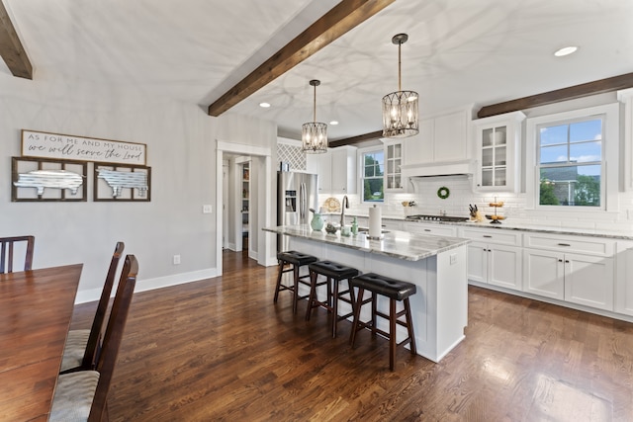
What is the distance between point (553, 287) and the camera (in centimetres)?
330

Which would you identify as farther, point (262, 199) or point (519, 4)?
point (262, 199)

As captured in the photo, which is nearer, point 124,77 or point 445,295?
point 445,295

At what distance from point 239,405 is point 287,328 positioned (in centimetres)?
101

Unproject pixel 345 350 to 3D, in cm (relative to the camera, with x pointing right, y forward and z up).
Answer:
(24, 237, -114)

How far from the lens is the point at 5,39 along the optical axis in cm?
223

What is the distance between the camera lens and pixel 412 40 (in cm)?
245

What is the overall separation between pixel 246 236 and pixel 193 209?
8.44ft

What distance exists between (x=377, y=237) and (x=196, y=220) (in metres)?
2.80

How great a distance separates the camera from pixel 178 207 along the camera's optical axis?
13.4ft

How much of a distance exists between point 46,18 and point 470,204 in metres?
5.20

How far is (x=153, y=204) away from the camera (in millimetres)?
3869

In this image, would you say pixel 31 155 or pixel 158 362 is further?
pixel 31 155

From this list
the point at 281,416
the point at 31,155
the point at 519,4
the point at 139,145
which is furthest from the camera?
the point at 139,145

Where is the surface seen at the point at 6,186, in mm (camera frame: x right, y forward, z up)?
(-3194, 2975, 255)

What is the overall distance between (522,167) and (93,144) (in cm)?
553

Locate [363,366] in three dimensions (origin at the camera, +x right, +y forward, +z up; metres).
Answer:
(0.35, 2.16, -1.16)

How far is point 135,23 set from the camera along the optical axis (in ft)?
7.34

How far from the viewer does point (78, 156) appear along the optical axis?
10.8 feet

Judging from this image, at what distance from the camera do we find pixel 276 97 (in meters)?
3.88

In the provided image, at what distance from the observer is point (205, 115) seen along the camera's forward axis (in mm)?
4250

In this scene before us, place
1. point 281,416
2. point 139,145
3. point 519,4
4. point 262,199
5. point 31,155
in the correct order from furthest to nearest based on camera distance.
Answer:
point 262,199
point 139,145
point 31,155
point 519,4
point 281,416

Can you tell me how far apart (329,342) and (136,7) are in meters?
2.97
